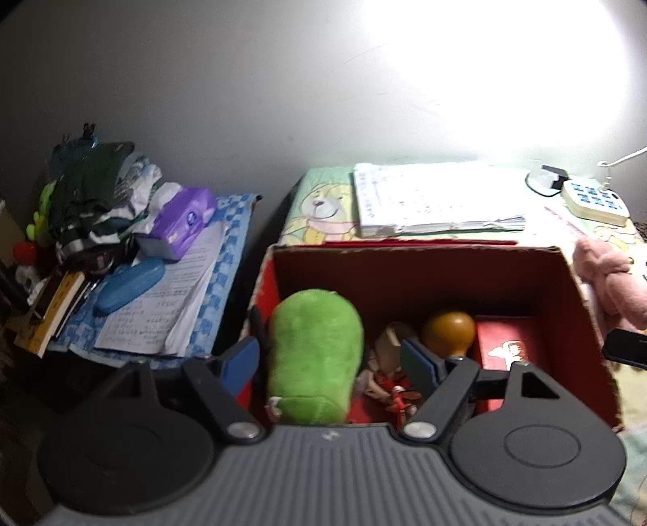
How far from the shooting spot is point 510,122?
1.649ft

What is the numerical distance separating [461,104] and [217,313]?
58.8 centimetres

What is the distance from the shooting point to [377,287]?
291 mm

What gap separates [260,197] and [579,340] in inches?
24.72

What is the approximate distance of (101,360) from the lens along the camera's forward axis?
0.36 metres

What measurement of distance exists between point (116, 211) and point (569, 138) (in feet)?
3.25

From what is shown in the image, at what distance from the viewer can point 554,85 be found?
41.4cm

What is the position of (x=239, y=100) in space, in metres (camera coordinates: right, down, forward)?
(-0.195, -0.350, 0.535)

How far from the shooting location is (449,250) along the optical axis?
0.26m

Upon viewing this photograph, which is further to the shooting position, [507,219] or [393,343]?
[507,219]

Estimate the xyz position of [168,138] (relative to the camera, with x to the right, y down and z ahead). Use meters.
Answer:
(-0.398, -0.313, 0.596)

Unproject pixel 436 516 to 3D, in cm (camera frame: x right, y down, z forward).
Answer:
(1.7, 4.0, 3.5)

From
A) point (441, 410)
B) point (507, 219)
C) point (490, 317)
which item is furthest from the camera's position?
point (507, 219)

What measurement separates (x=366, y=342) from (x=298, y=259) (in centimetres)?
12.0

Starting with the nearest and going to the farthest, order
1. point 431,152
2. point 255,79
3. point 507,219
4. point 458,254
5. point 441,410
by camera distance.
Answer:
point 441,410, point 458,254, point 507,219, point 255,79, point 431,152

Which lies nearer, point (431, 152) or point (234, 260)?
point (234, 260)

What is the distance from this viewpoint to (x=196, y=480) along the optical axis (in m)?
0.04

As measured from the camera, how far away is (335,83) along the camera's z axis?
50.2 centimetres

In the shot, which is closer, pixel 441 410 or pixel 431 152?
pixel 441 410

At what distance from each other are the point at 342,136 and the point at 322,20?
0.819ft

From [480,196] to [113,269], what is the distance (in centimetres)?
73.4

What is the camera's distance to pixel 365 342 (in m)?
0.32

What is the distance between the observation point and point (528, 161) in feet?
1.83
